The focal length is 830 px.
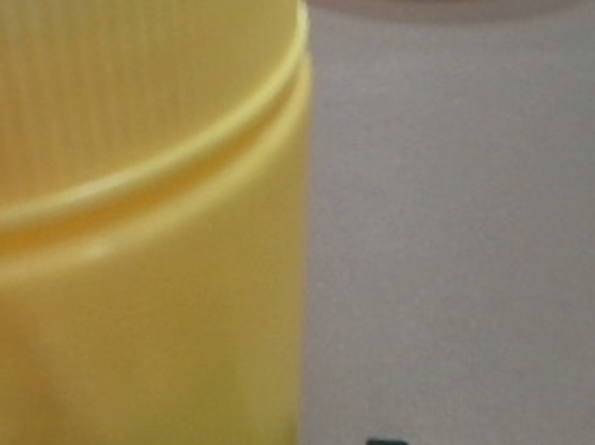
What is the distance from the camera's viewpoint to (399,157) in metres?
0.31

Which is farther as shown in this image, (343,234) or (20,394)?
(343,234)

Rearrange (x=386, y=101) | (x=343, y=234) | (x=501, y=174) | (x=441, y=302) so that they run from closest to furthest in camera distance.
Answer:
(x=441, y=302) < (x=343, y=234) < (x=501, y=174) < (x=386, y=101)

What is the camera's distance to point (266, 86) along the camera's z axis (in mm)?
82

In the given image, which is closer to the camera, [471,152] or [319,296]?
[319,296]

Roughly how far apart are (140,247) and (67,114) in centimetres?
1.5

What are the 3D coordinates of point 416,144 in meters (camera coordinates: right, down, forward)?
(0.043, -0.030, 0.316)

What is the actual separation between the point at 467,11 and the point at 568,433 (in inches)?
9.46

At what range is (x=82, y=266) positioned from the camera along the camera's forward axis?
7.3 cm

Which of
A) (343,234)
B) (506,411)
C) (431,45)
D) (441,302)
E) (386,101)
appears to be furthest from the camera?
(431,45)

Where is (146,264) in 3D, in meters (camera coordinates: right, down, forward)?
(-0.014, 0.004, 0.077)

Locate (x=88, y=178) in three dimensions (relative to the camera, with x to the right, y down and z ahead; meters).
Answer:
(-0.018, -0.004, 0.070)

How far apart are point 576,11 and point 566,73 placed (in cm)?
6.4

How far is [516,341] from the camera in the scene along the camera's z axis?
9.52 inches

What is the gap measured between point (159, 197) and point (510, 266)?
0.20 meters

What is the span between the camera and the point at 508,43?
380 millimetres

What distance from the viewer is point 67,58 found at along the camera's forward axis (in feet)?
0.21

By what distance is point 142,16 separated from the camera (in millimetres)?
66

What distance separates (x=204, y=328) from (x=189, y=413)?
0.01 m

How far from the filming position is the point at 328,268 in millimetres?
263

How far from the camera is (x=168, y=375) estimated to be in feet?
0.29

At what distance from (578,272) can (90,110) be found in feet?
0.73

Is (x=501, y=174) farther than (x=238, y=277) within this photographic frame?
Yes
